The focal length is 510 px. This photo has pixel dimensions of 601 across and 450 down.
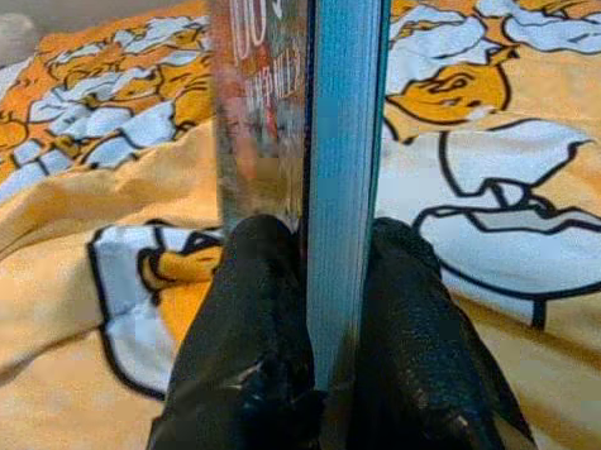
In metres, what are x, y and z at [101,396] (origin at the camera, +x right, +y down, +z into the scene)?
(-0.108, 0.093, 0.277)

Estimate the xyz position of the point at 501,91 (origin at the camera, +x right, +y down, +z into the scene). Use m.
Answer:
(0.198, -0.132, 0.506)

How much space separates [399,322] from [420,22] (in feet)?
2.428

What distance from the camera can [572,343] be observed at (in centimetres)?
27.6

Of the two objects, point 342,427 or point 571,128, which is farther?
point 571,128

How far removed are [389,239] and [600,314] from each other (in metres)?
0.251

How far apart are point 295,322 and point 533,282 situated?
0.870 feet

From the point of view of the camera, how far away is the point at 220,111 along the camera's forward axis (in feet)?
0.653

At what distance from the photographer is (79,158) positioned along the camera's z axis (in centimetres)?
54.6

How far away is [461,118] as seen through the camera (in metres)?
0.481

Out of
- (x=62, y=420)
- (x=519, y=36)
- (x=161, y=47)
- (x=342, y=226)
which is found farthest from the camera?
(x=161, y=47)

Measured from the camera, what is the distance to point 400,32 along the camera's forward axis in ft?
2.322

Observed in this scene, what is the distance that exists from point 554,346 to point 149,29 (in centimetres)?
101.7

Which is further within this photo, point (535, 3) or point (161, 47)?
point (161, 47)

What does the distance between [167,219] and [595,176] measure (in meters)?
0.308

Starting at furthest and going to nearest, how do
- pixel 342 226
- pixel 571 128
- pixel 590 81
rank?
pixel 590 81 → pixel 571 128 → pixel 342 226

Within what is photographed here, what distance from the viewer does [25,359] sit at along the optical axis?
0.954 ft

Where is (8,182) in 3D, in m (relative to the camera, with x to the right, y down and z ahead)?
(-0.308, -0.044, 0.522)

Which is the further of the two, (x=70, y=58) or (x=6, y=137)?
(x=70, y=58)

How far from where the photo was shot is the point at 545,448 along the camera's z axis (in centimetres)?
25.6

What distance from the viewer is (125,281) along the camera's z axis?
317 millimetres

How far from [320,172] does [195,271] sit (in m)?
0.251

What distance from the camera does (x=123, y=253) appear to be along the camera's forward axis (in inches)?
12.56
